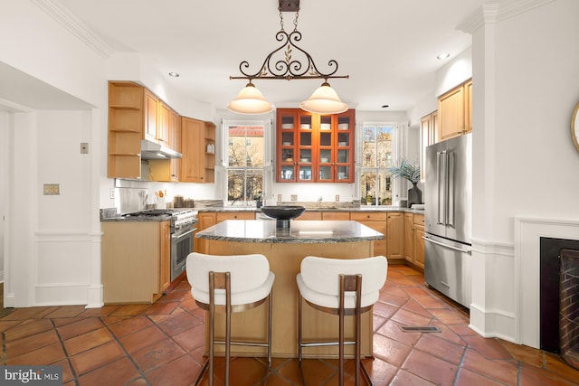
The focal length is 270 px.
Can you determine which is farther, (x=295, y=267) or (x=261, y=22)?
(x=261, y=22)

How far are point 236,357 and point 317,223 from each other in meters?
1.23

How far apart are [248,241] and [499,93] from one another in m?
2.45

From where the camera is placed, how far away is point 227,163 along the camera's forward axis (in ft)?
17.2

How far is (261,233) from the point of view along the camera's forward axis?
193cm

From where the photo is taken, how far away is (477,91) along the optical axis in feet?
8.05

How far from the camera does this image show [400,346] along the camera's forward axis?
220 centimetres

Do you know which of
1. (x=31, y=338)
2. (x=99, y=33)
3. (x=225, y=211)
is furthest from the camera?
(x=225, y=211)

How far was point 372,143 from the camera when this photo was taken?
536 centimetres

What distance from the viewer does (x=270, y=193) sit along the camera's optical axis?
5117mm

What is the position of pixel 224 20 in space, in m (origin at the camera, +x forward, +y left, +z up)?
(2.53, 0.60, 1.61)

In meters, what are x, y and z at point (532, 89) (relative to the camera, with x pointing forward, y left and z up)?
(2.22, -1.99, 0.84)

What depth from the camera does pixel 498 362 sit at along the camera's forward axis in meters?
1.98

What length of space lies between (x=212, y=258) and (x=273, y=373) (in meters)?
0.98

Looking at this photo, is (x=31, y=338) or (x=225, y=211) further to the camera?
(x=225, y=211)

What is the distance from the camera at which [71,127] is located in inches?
116

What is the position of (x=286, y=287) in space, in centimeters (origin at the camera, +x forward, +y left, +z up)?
(204, 2, -72)

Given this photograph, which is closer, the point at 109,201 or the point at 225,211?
the point at 109,201

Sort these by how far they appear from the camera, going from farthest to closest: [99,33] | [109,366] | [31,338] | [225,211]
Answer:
[225,211], [99,33], [31,338], [109,366]

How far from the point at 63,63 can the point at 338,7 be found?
2.53 m

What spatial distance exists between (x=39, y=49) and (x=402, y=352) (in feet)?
12.5

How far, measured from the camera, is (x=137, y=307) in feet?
9.59

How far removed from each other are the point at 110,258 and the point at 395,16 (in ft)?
12.4
